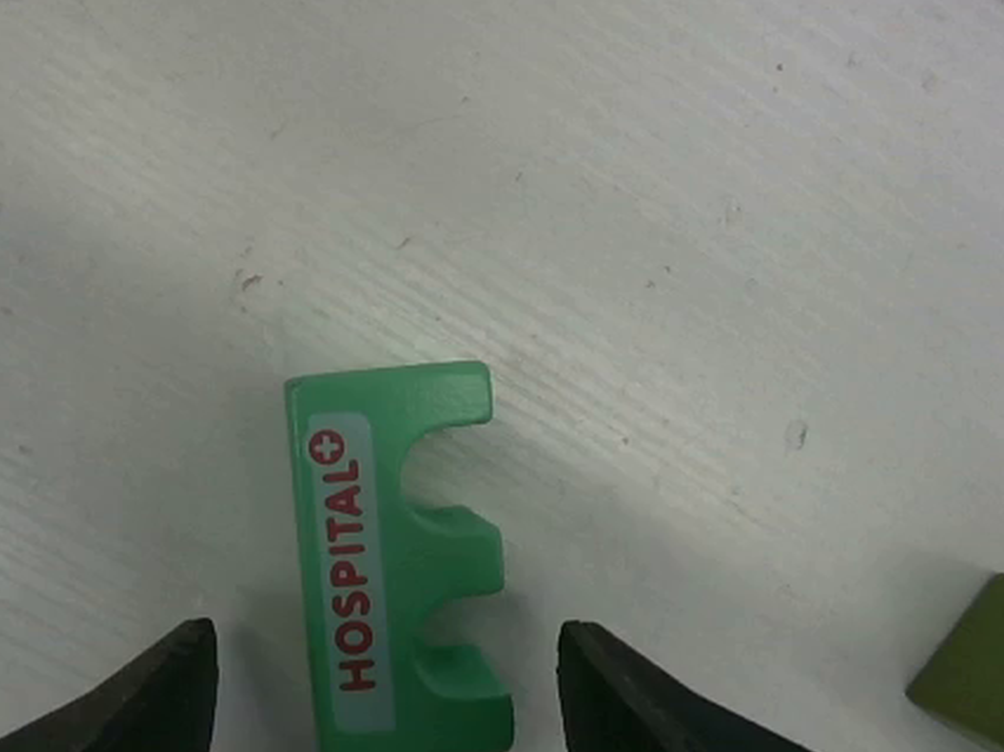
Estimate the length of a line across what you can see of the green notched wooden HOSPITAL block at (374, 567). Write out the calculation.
True size ≈ 2.9 cm
Endpoints: (302, 574), (504, 557)
Size in the image = √((504 − 302)² + (574 − 557)²) = 203 px
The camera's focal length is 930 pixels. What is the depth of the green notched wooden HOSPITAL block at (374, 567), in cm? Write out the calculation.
Distance = focal length × true size ÷ size in the image = 930 × 2.9 ÷ 203 = 13.3 cm
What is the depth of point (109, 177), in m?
0.150
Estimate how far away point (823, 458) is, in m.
0.162
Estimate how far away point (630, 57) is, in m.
0.153
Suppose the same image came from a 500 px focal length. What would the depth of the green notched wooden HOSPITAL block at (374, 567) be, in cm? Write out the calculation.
Distance = focal length × true size ÷ size in the image = 500 × 2.9 ÷ 203 = 7.1 cm
